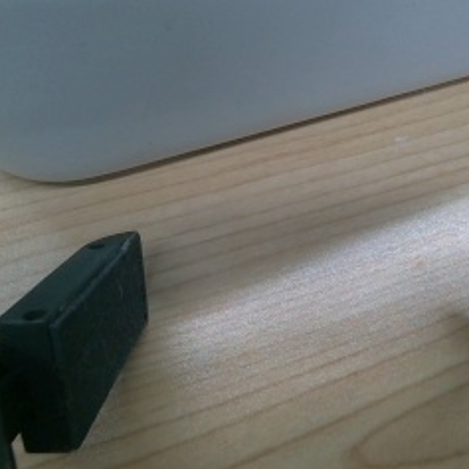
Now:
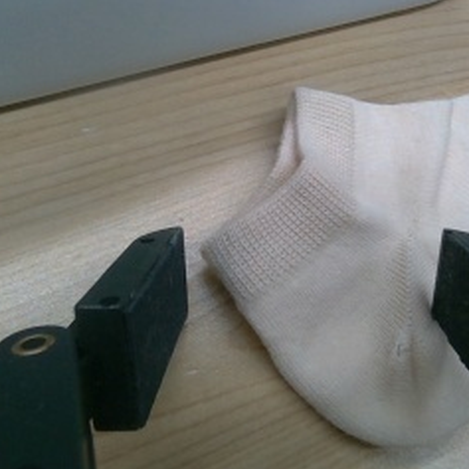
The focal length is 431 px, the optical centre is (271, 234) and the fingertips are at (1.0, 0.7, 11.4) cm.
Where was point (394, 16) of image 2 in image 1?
out of view
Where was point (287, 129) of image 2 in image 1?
out of view
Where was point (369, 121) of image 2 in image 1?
out of view
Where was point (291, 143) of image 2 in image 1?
out of view
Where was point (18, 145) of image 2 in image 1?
[341, 152]
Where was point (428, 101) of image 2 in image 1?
out of view
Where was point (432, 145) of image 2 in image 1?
out of view
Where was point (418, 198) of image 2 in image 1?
out of view
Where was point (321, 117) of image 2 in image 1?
out of view
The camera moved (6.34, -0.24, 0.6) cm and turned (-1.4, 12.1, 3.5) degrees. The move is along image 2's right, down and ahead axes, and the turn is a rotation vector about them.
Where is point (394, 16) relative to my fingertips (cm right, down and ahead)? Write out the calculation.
Match in image 1: out of view, so can't triangulate
Depth by eye ~ 17.7 cm
Right of the camera = (x - centre x) * depth / focal length = (394 - 271) * 17.7 / 431 = 5.1 cm
Down from the camera = (y - centre y) * depth / focal length = (16 - 234) * 17.7 / 431 = -9.0 cm
From the fingertips = (right, down, depth) - fingertips = (5.1, -9.0, 17.7) - (1.0, 0.7, 11.4) = (4.1, -9.7, 6.3) cm
Would closing now pinch that exact spot? no
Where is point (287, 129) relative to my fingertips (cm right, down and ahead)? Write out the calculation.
Match in image 1: out of view, so can't triangulate
Depth by eye ~ 12.5 cm
Right of the camera = (x - centre x) * depth / focal length = (287 - 271) * 12.5 / 431 = 0.5 cm
Down from the camera = (y - centre y) * depth / focal length = (129 - 234) * 12.5 / 431 = -3.0 cm
From the fingertips = (right, down, depth) - fingertips = (0.5, -3.0, 12.5) - (1.0, 0.7, 11.4) = (-0.5, -3.7, 1.1) cm
Would closing now pinch that exact spot? no
